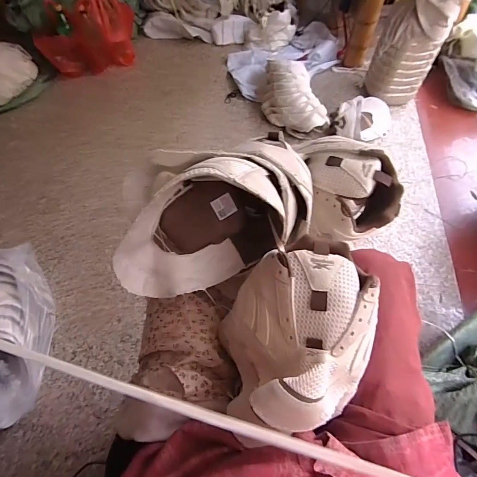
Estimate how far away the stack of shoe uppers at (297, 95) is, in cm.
124.7
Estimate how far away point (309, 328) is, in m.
0.296
